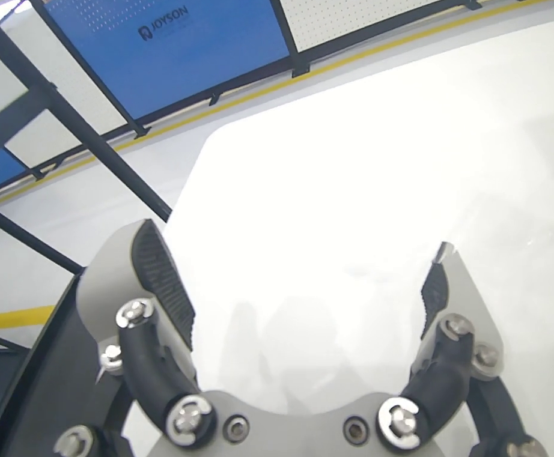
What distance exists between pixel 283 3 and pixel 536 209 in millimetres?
2152

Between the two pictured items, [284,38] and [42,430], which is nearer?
[42,430]

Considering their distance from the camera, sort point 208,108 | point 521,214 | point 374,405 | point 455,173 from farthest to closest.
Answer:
point 208,108, point 455,173, point 521,214, point 374,405

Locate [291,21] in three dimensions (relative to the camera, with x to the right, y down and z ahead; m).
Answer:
(0.092, -1.356, 1.839)

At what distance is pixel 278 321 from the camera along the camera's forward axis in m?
0.17

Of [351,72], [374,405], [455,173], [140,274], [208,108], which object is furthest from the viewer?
[208,108]

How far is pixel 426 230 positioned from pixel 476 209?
0.03 metres

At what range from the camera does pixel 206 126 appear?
2069 millimetres

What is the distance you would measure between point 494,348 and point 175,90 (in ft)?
8.56

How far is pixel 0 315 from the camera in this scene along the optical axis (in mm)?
1559

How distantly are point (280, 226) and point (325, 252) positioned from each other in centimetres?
4.9

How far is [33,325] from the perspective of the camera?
4.508 feet

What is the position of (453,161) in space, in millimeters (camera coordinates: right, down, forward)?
(127, -48, 197)

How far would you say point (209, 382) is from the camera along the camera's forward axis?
0.17 m

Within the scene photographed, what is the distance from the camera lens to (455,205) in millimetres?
175

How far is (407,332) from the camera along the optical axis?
5.54 inches

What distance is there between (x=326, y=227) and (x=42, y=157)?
3678 mm

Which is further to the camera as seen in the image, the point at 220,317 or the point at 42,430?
the point at 42,430

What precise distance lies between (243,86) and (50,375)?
83.85 inches

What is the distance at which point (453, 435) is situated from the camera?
4.14 inches

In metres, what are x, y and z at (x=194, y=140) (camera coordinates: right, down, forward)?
(-0.561, -0.608, 1.994)

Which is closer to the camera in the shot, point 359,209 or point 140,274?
point 140,274

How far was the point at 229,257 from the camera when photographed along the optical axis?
229 millimetres
